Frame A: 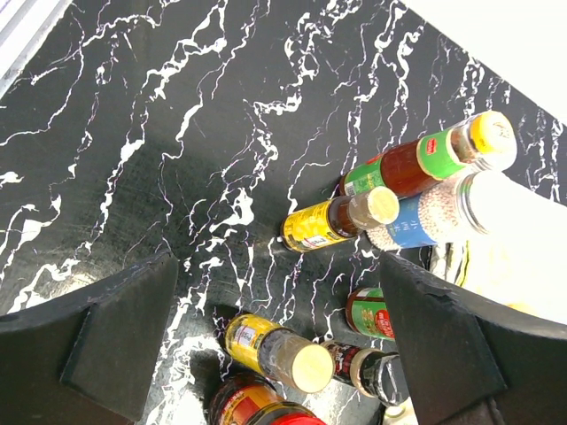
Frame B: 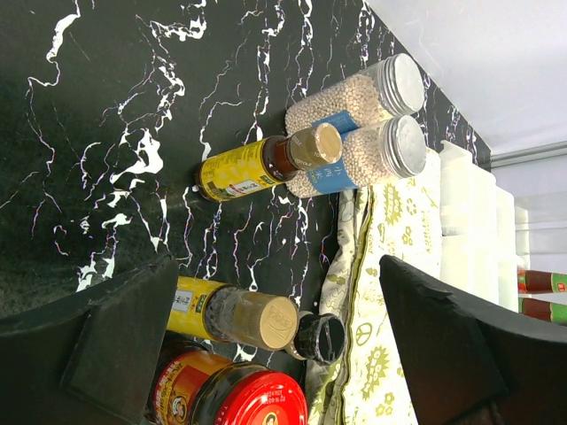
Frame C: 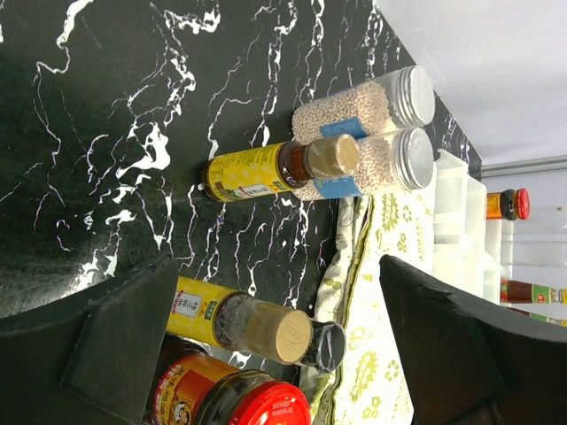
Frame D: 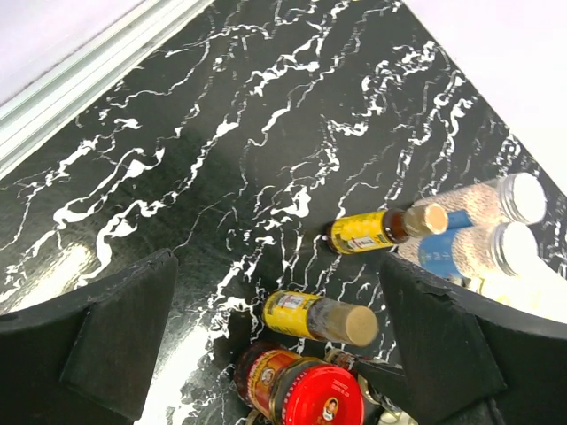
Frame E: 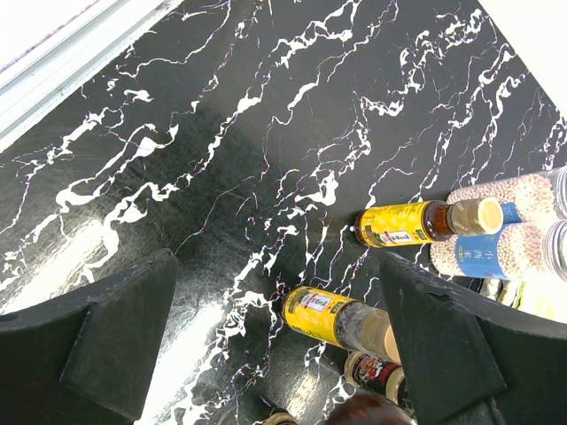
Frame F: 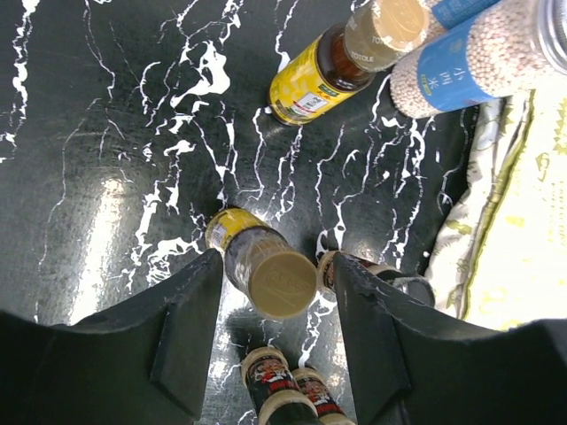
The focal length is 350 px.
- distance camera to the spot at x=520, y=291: 0.326 m
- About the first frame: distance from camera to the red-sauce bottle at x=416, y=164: 0.307 m
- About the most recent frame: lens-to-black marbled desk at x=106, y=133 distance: 0.250 m
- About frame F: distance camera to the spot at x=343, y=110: 0.301 m
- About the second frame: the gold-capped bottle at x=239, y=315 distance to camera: 0.192 m
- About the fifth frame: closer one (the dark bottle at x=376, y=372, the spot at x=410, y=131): the dark bottle at x=376, y=372
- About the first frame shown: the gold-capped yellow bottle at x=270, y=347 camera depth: 0.237 m
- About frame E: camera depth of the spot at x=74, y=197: 0.283 m
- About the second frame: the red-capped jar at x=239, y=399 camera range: 0.187 m
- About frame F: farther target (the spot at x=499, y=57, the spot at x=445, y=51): the spot at x=445, y=51
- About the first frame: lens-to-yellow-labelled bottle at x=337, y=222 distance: 0.280 m
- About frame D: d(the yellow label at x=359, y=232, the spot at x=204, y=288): 0.171 m
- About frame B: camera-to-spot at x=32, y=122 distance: 0.247 m
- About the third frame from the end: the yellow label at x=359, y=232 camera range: 0.368 m
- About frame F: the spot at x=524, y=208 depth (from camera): 0.312 m
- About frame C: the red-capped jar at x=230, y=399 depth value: 0.196 m
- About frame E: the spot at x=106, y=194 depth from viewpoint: 0.293 m
